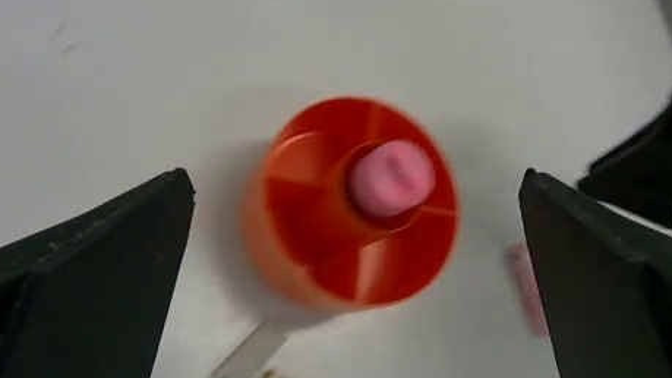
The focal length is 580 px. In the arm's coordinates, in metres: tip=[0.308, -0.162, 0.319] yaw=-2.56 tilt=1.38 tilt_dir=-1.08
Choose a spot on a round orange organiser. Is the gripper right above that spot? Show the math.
Round orange organiser: at (350, 198)
Where the gripper would land: (171, 330)
Error right in the picture ≈ 0.080 m
Error up in the picture ≈ 0.068 m
Picture right, in the arm's axes = (cos(yaw), sin(yaw)) = (cos(-2.56), sin(-2.56)) = (-0.836, -0.549)
Picture up, in the arm's axes = (-sin(yaw), cos(yaw)) = (0.549, -0.836)
Move = error right × picture right + error up × picture up = 0.080 × (-0.836, -0.549) + 0.068 × (0.549, -0.836) = (-0.030, -0.101) m
Target = tip + move = (0.308, -0.162) + (-0.030, -0.101) = (0.278, -0.263) m
Distance to move = √((-0.030)² + (-0.101)²) = 0.105 m
Lined up (within 0.02 m)? 0.105 ≥ 0.02, so no
